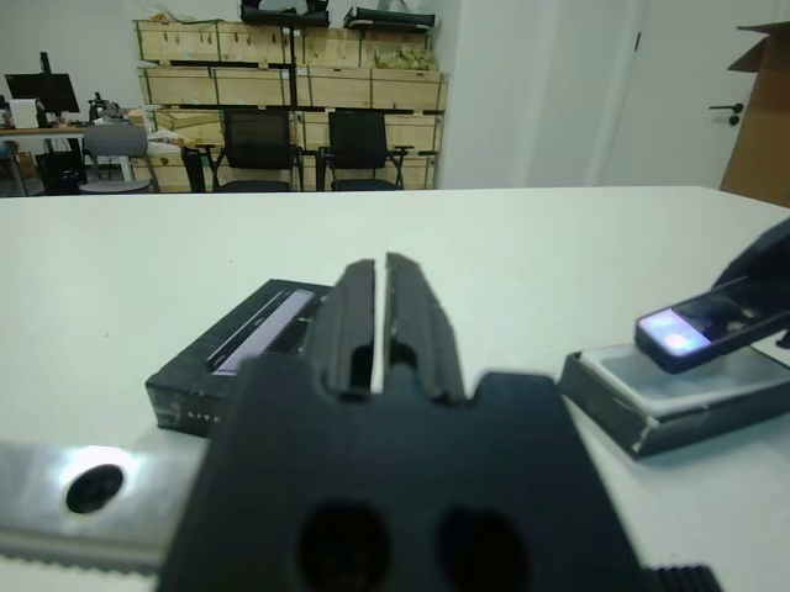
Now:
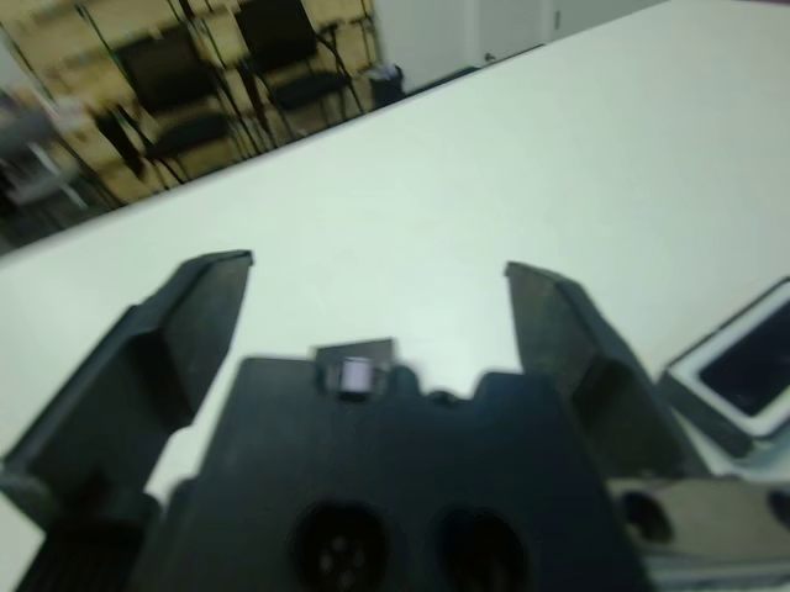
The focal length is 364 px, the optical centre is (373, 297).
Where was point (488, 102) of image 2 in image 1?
[503, 203]
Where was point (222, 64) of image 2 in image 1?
[304, 148]
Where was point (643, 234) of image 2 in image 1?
[600, 297]
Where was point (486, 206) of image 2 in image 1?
[471, 252]
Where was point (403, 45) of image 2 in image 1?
[457, 182]
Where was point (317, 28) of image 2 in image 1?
[391, 148]
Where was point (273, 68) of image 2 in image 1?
[344, 167]
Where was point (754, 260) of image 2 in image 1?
hidden
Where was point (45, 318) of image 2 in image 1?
[53, 225]
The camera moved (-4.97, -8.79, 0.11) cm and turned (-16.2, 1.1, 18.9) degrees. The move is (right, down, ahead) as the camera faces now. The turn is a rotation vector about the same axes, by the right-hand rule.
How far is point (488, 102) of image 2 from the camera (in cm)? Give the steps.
Same point in image 1: (503, 203)
Lens distortion: small
Corrected for the turn = (503, 203) rotated by (16.2, -1.1, -18.9) degrees = (452, 40)
Parallax in y = 40 - 102 = -62 px
Pixels from centre = 40 - 297 = -257 px
Depth = (focal length * move down - pixels from centre * move ahead) / parallax = (364 * (-8.79) - (-257) * 0.11) / (-62) = (-3199.56 - (-28.27)) / (-62) = -3171.29 / (-62) = 51.1 cm
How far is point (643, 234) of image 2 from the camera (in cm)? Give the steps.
Same point in image 1: (600, 297)
Lens distortion: small
Corrected for the turn = (600, 297) rotated by (16.2, -1.1, -18.9) degrees = (576, 115)
Parallax in y = 115 - 234 = -119 px
Pixels from centre = 115 - 297 = -182 px
Depth = (focal length * move down - pixels from centre * move ahead) / parallax = (364 * (-8.79) - (-182) * 0.11) / (-119) = (-3199.56 - (-20.02)) / (-119) = -3179.54 / (-119) = 26.7 cm
